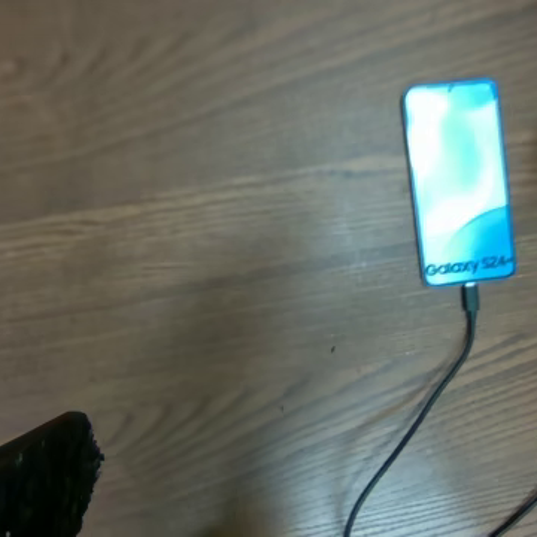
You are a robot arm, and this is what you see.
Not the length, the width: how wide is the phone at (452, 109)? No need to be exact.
roughly 8 centimeters

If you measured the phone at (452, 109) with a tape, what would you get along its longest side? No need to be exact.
roughly 16 centimeters

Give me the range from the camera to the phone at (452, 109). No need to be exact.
roughly 38 centimeters

